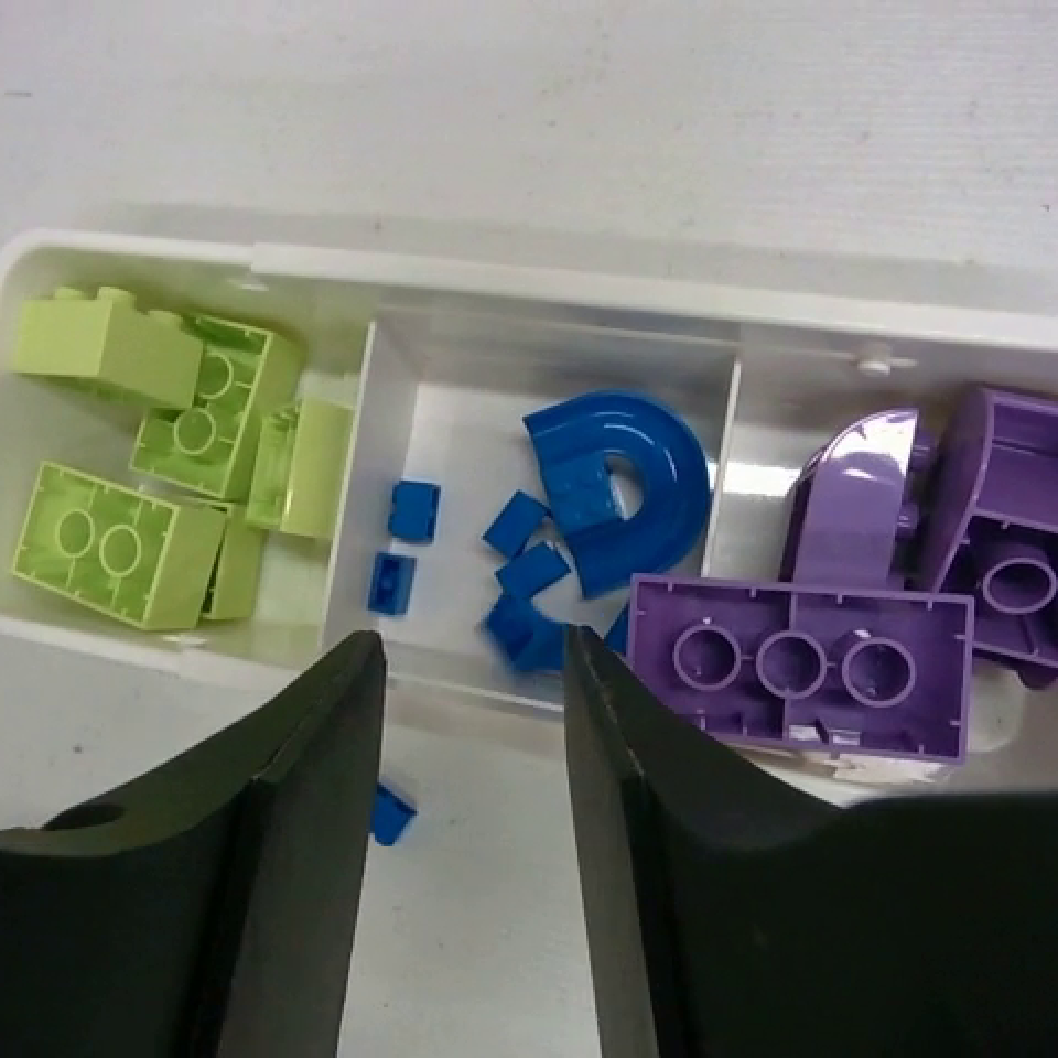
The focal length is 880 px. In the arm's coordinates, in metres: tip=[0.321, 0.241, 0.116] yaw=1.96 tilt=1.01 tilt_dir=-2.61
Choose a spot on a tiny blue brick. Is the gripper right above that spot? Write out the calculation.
Tiny blue brick: at (393, 574)
Going straight down, the gripper lands at: (551, 645)
Error right in the image ≈ -0.042 m
Error up in the image ≈ 0.019 m
Image right, in the arm's axes = (cos(yaw), sin(yaw)) = (cos(1.96), sin(1.96)) = (-0.379, 0.925)
Image up, in the arm's axes = (-sin(yaw), cos(yaw)) = (-0.925, -0.379)
Move = error right × image right + error up × image up = -0.042 × (-0.379, 0.925) + 0.019 × (-0.925, -0.379) = (-0.002, -0.046) m
New position = tip + move = (0.321, 0.241) + (-0.002, -0.046) = (0.319, 0.195) m
Distance to move = √((-0.002)² + (-0.046)²) = 0.046 m
Lined up (within 0.02 m)? 0.046 ≥ 0.02, so no
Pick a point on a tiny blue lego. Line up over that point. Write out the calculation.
Tiny blue lego: at (538, 567)
Going straight down, the gripper lands at: (551, 645)
Error right in the image ≈ -0.001 m
Error up in the image ≈ 0.019 m
Image right, in the arm's axes = (cos(yaw), sin(yaw)) = (cos(1.96), sin(1.96)) = (-0.379, 0.925)
Image up, in the arm's axes = (-sin(yaw), cos(yaw)) = (-0.925, -0.379)
Move = error right × image right + error up × image up = -0.001 × (-0.379, 0.925) + 0.019 × (-0.925, -0.379) = (-0.017, -0.008) m
New position = tip + move = (0.321, 0.241) + (-0.017, -0.008) = (0.304, 0.233) m
Distance to move = √((-0.017)² + (-0.008)²) = 0.019 m
Lined up already (within 0.02 m)? 0.019 < 0.02, so yes
